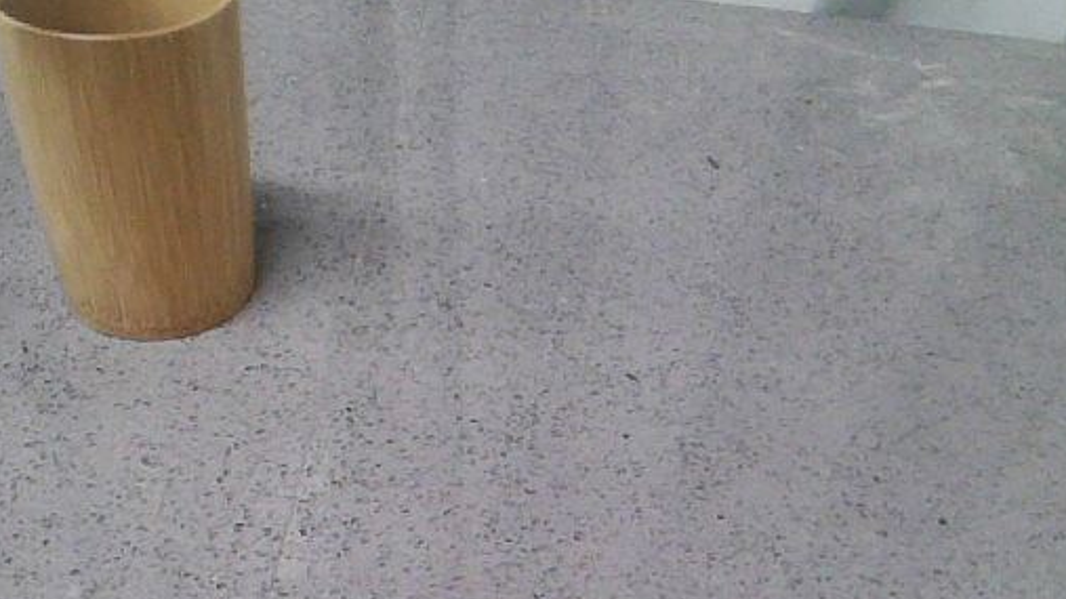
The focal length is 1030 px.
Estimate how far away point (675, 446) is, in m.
0.395
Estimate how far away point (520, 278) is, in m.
0.459
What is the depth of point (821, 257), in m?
0.486
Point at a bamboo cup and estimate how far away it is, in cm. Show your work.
Location: (162, 167)
Opposite edges: (25, 162), (245, 104)
Size in pixels = sqrt((245 - 25)**2 + (162 - 104)**2) = 228 px
Actual size ~ 7.8 cm
Distance from the camera = focal length * actual size / size in pixels = 1030 * 7.8 / 228 = 35.2 cm
